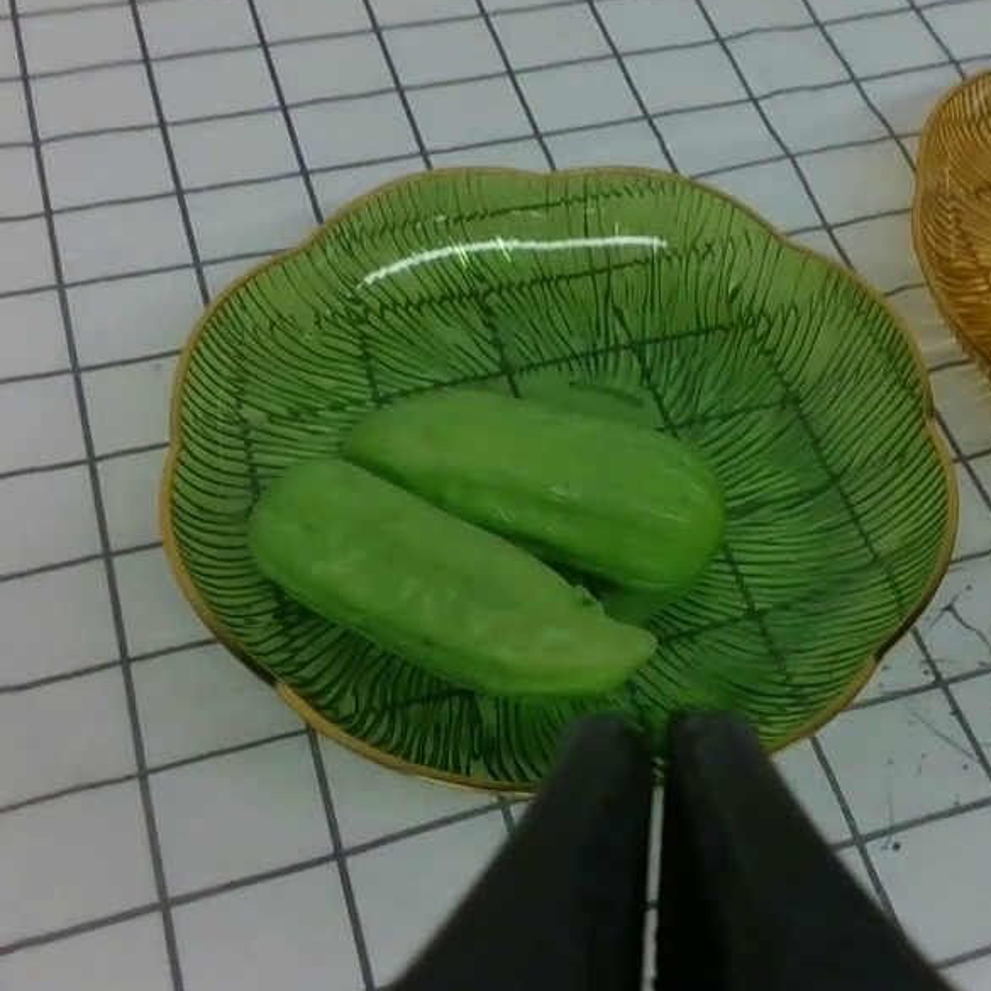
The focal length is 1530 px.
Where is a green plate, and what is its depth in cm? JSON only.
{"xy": [597, 292], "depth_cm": 55.7}
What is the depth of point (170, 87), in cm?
62.2
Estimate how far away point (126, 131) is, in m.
0.605
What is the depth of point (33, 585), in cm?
47.7
